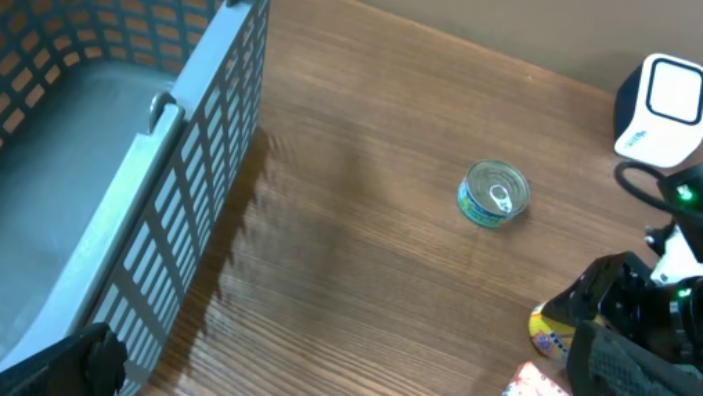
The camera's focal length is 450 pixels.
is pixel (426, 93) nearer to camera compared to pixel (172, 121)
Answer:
No
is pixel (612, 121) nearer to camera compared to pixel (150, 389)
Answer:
No
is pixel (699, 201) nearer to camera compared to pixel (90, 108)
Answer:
Yes
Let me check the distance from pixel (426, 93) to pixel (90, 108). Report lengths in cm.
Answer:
41.8 cm
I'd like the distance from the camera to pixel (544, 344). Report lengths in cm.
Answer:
44.6 cm
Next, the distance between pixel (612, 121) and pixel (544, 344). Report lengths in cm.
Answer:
36.5 cm
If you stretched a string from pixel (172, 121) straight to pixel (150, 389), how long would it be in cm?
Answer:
29.8 cm
